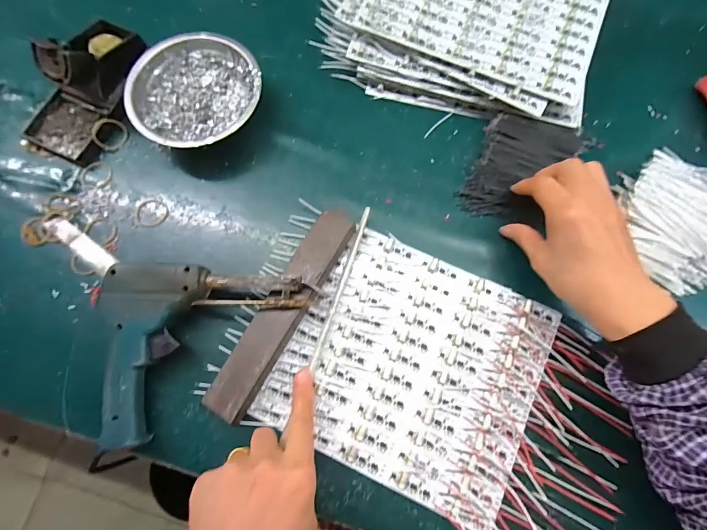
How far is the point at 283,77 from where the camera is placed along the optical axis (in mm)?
403

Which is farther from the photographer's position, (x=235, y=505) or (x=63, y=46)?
(x=63, y=46)

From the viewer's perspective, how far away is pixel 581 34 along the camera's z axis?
0.373 metres

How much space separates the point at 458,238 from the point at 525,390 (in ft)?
0.489

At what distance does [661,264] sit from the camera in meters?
0.350

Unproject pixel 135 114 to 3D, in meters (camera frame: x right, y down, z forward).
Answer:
(-0.202, -0.140, 0.345)

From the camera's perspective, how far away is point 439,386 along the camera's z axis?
1.059 feet

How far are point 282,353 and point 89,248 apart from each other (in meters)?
0.206

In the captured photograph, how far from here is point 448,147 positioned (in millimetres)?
387

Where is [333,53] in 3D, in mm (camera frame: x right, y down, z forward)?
(-21, -216, 379)

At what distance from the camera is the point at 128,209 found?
14.26 inches

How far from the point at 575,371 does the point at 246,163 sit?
1.179 feet

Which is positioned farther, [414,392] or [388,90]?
[388,90]

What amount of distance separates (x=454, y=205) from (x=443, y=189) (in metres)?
0.020

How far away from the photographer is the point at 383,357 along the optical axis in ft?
1.085

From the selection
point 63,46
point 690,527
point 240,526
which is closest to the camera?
point 240,526

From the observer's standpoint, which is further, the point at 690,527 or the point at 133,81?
the point at 133,81

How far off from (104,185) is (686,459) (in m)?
0.514

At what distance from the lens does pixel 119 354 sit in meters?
0.302

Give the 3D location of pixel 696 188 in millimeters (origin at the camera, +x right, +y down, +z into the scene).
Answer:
(335, -74, 363)

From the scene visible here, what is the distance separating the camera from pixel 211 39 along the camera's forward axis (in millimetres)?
369

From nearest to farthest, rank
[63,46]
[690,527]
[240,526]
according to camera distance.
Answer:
1. [240,526]
2. [690,527]
3. [63,46]

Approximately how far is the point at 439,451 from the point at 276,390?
148mm
